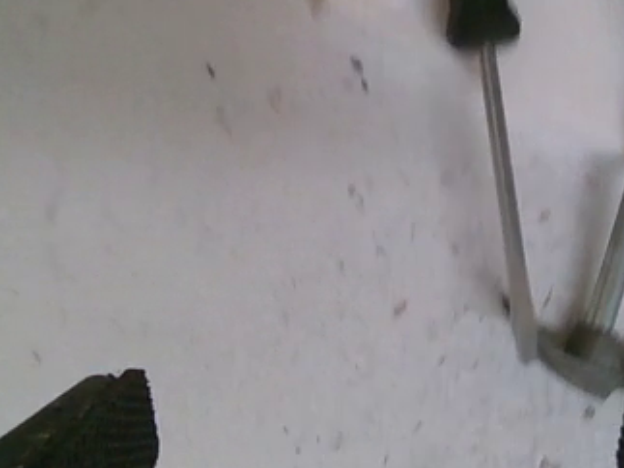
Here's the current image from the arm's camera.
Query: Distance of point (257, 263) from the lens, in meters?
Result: 0.238 m
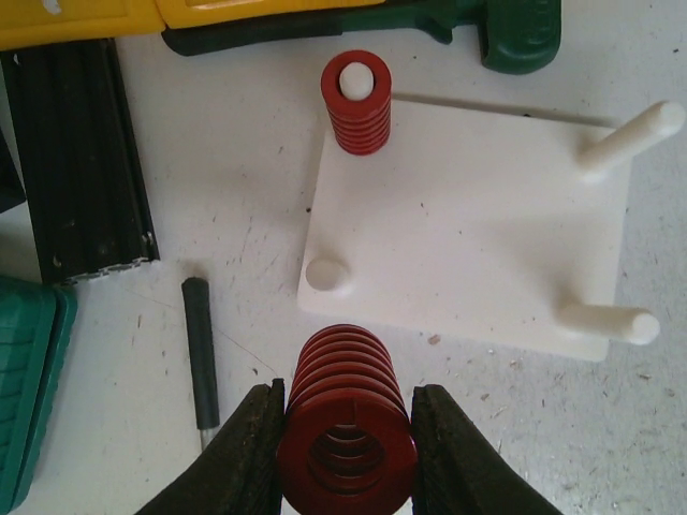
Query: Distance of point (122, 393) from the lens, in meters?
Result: 0.238 m
